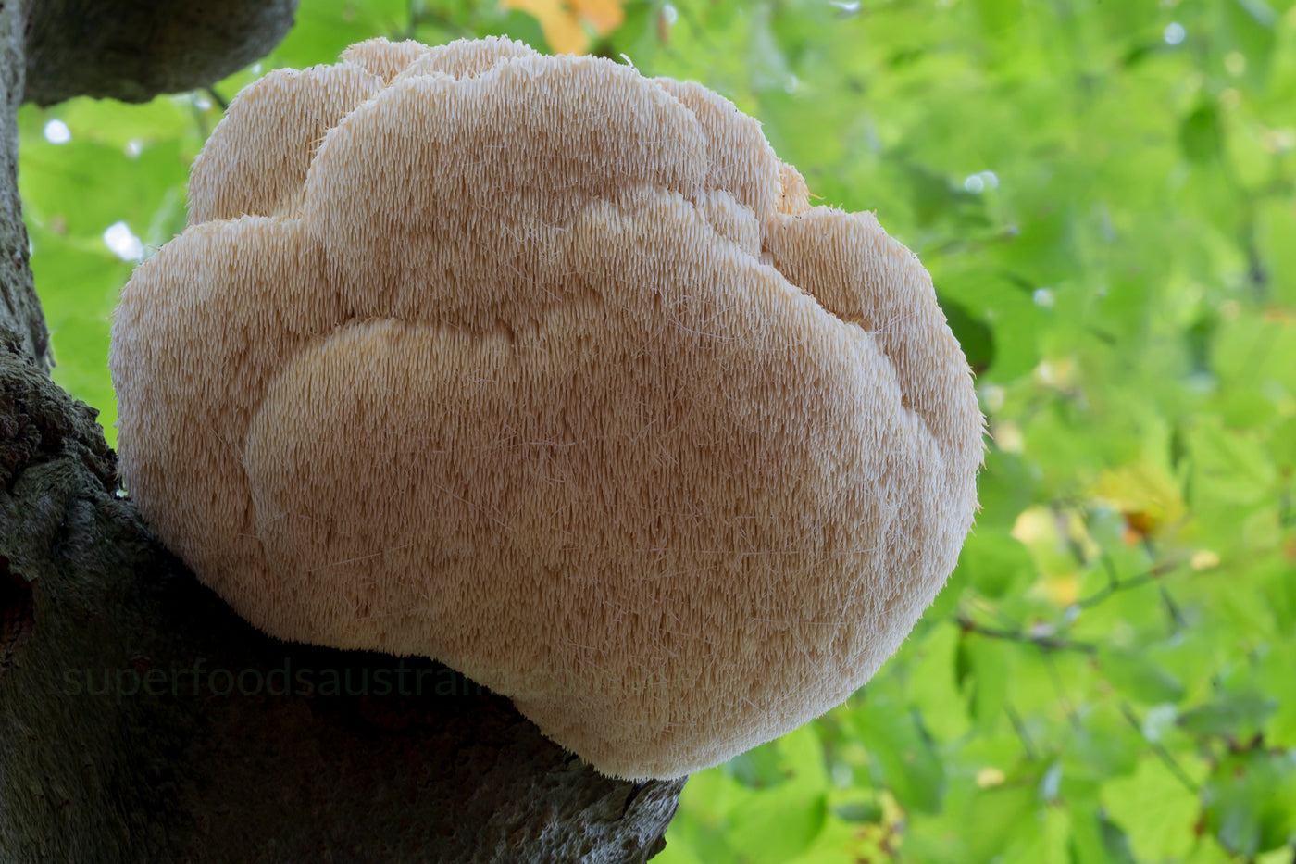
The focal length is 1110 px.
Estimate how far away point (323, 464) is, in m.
0.312
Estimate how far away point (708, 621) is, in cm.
32.2
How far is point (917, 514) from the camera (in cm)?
32.9
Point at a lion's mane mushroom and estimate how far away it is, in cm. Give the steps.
Pixel: (551, 395)
Opposite edges: (168, 246), (953, 558)
Size in the image = sqrt((953 - 168)^2 + (558 - 246)^2) = 845 px
True size: about 24.0 cm
Distance = focal length * true size / size in the image = 1110 * 24.0 / 845 = 31.5 cm
